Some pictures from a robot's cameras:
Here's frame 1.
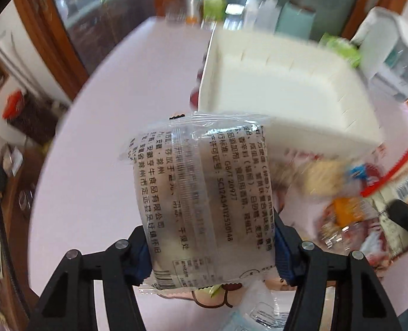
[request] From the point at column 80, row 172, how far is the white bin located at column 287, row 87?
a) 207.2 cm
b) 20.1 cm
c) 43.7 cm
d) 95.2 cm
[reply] c
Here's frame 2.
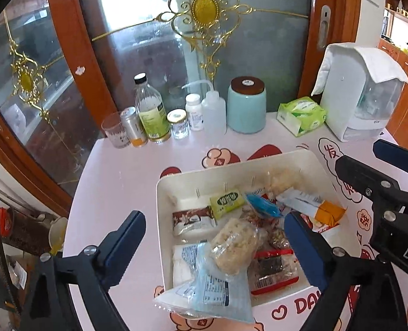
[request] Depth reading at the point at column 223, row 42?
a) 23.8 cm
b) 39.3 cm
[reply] b
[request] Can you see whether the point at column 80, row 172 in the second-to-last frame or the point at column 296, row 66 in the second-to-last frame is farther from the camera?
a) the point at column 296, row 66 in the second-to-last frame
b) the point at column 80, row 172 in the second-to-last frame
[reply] a
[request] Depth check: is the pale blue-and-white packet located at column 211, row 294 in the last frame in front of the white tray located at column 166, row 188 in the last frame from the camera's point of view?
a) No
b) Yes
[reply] b
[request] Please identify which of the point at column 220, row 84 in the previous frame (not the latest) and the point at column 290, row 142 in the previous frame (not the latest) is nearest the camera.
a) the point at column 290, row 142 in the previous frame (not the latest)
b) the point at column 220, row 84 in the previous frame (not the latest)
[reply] a
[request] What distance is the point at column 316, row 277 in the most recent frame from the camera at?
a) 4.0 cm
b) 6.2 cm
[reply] b
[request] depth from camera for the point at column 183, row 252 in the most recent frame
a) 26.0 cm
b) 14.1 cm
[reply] a
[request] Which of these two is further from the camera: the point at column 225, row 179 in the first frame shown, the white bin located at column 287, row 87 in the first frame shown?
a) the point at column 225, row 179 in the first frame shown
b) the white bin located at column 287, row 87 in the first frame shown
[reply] b
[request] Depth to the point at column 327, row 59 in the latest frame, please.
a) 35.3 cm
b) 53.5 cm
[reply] a
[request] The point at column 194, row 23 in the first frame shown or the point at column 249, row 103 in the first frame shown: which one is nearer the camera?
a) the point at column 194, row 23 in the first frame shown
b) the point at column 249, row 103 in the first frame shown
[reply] b
